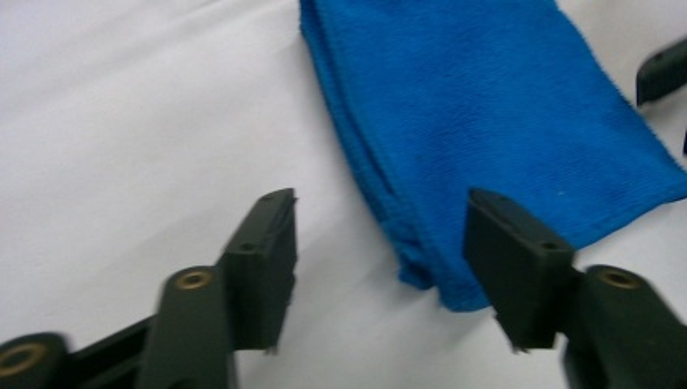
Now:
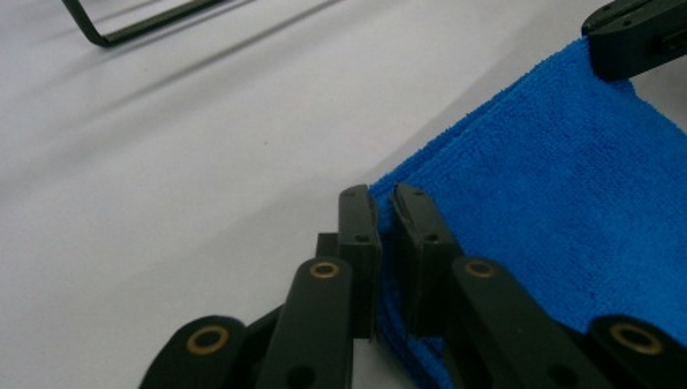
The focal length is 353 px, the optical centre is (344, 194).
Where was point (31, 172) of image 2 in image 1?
[162, 39]
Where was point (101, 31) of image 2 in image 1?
out of view
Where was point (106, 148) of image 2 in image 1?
[205, 27]
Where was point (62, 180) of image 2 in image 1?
[181, 44]
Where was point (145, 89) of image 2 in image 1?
out of view
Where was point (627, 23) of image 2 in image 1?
out of view
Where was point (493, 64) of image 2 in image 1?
out of view
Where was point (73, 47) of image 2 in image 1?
out of view
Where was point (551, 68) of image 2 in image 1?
out of view
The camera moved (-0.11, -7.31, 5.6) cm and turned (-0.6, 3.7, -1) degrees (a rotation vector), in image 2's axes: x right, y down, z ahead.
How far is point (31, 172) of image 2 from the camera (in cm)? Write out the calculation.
Same point in image 1: (162, 39)
Lens distortion: small
With the camera's turn undone = (162, 39) rotated by (0.6, -3.7, 1) degrees = (134, 25)
Parallax in y = 25 - 172 = -147 px
Pixels from centre = 25 - 194 = -169 px
Depth = (focal length · move down - pixels from centre · move ahead) / parallax = (353 · (-7.31) - (-169) · 5.6) / (-147) = (-2580.43 - (-946.4)) / (-147) = -1634.03 / (-147) = 11.1 cm
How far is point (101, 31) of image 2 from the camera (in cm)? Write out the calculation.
Same point in image 1: out of view, so can't triangulate
Depth ≈ 13.5 cm
